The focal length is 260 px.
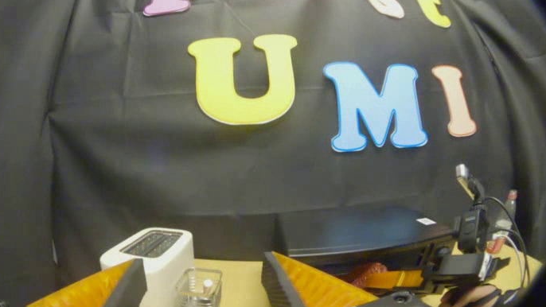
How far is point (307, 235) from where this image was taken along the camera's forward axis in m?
0.46

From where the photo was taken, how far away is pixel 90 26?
672 mm

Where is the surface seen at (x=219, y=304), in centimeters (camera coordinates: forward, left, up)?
(46.2, 8.8, -37.7)

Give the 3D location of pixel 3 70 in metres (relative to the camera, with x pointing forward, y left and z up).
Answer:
(0.363, 0.717, 0.274)

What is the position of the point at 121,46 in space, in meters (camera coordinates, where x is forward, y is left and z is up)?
(0.723, 0.520, 0.451)

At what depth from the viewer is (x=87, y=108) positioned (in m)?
0.64

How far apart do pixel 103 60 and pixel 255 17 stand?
22.97 inches

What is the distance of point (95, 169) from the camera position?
0.64 meters

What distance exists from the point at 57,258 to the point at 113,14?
110.8 centimetres

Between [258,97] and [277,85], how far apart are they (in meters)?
0.07

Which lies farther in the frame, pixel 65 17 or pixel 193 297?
pixel 65 17

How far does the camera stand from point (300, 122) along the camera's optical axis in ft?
2.53

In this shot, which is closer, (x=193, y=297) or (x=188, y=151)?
(x=193, y=297)

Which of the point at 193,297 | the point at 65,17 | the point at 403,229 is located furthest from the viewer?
the point at 65,17

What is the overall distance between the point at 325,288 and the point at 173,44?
2.936ft

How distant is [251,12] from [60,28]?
0.73 m

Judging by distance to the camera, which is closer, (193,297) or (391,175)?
(193,297)

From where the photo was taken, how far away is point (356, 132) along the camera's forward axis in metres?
0.79

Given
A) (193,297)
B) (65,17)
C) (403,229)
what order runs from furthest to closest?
(65,17) > (403,229) > (193,297)

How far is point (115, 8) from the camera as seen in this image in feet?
2.37

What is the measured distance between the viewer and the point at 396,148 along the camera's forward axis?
2.626ft

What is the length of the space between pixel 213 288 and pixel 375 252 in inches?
12.36

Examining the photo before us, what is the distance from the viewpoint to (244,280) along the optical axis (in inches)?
23.64
